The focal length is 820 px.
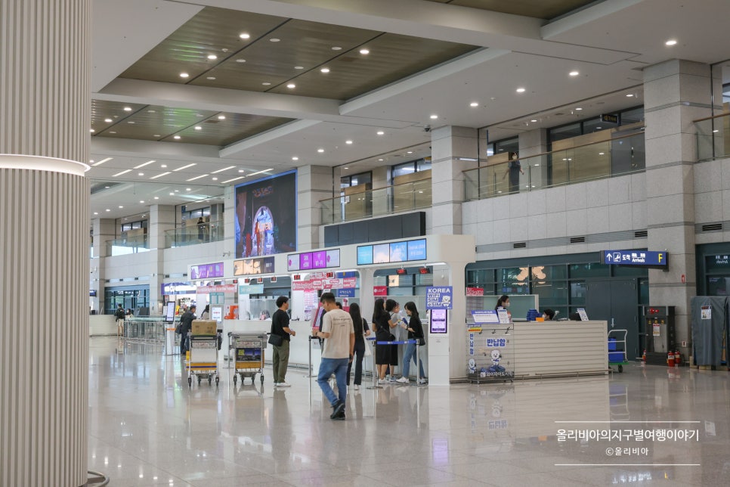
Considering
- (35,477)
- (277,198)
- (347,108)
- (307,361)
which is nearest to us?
(35,477)

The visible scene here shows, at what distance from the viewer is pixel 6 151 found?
558 centimetres

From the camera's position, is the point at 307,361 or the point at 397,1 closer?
the point at 397,1

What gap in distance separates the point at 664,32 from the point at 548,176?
662 cm

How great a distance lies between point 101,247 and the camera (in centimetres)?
5284

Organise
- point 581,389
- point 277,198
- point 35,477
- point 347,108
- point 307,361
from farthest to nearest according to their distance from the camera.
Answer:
point 277,198 > point 347,108 > point 307,361 > point 581,389 > point 35,477

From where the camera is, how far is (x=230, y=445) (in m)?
8.20

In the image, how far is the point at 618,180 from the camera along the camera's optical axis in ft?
66.4

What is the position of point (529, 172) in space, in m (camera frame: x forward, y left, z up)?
(22.91, -4.61, 1.98)

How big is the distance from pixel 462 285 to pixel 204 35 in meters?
7.21

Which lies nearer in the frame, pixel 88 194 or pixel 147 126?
pixel 88 194

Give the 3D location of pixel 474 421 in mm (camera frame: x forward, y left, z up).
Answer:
(9930, -1327, -2162)

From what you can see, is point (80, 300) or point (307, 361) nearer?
point (80, 300)

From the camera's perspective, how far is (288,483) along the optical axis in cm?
638

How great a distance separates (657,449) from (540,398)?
15.2 feet

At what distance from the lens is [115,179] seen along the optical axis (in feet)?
111

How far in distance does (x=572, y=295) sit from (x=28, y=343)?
18423mm

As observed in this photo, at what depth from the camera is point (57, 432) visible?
18.7ft

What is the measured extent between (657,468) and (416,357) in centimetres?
883

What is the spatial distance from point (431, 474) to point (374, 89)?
15.7 m

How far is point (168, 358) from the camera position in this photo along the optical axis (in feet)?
78.2

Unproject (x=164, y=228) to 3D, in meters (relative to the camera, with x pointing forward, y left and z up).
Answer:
(45.28, 11.11, 0.82)

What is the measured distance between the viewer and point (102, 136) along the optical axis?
87.6 feet
